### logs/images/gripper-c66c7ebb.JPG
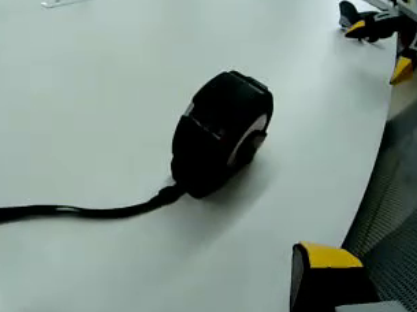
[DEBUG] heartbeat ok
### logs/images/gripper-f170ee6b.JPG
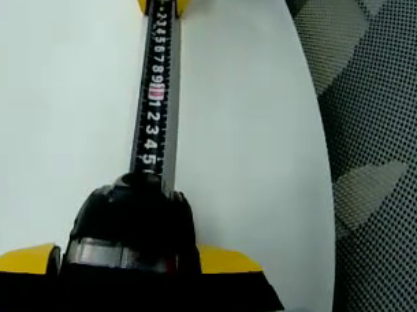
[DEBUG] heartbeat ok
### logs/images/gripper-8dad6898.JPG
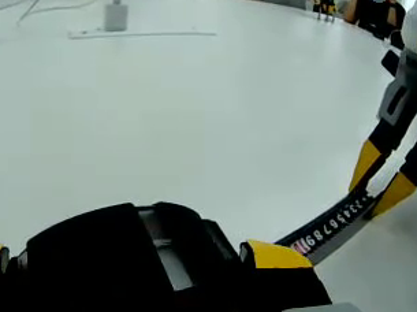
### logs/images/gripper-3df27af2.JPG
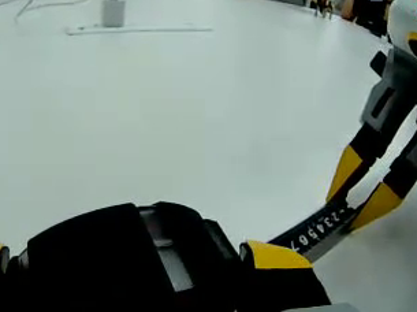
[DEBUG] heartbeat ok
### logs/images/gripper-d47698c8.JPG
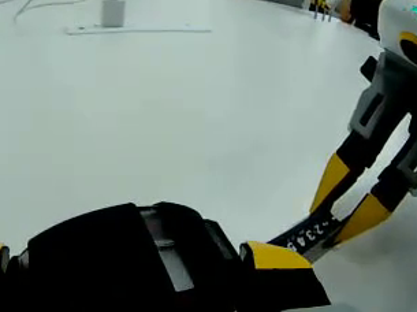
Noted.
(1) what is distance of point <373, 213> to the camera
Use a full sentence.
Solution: From the lens, point <373, 213> is about 179 mm away.
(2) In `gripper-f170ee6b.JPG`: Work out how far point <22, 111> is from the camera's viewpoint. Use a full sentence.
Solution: Looking through the camera, point <22, 111> is about 183 mm away.
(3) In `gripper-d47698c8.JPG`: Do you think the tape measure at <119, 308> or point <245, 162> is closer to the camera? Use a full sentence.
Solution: Of the two, the tape measure at <119, 308> and point <245, 162>, the one nearest the camera is the tape measure at <119, 308>.
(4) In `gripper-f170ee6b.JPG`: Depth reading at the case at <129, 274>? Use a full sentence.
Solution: Judging by eye, the case at <129, 274> is 76 mm from the camera.
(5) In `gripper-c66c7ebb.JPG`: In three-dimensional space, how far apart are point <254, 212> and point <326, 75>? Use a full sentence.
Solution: As the crow flies, point <254, 212> to point <326, 75> is 330 mm.
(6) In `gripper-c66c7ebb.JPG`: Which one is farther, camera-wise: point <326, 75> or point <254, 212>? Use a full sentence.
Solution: When point <326, 75> and point <254, 212> are compared by camera distance, the farther is point <326, 75>.
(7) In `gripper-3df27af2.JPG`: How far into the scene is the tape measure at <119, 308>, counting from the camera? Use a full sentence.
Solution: The tape measure at <119, 308> lies at roughly 69 mm from the camera.
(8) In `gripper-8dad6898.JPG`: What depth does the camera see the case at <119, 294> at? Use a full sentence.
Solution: Looking through the camera, the case at <119, 294> is about 67 mm away.
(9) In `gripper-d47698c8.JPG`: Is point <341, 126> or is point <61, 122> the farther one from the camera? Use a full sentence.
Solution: Comparing point <341, 126> with point <61, 122>, the object at greater depth is point <341, 126>.
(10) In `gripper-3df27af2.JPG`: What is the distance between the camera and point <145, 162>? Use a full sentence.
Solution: From where the picture was taken, point <145, 162> is about 231 mm away.
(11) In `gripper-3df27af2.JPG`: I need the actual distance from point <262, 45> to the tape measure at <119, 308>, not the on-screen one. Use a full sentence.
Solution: The tape measure at <119, 308> lies at a distance from point <262, 45> of about 586 mm.
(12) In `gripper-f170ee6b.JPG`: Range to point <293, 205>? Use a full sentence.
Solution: The distance between the camera and point <293, 205> comes out to 191 mm.
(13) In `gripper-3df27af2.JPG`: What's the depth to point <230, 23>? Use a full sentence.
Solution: The picture puts point <230, 23> at a depth of 680 mm.
